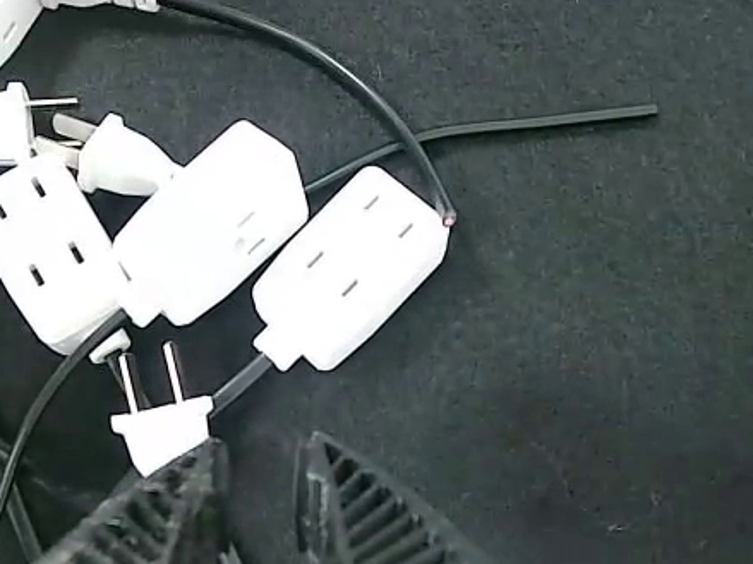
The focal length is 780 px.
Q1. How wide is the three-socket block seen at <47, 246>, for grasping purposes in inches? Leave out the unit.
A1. 1.2

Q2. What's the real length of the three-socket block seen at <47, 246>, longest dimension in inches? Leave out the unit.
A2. 2.0

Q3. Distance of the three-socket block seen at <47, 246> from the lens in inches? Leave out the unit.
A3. 8.1

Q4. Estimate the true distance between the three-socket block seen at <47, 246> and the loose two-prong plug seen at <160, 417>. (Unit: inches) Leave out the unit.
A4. 2.2

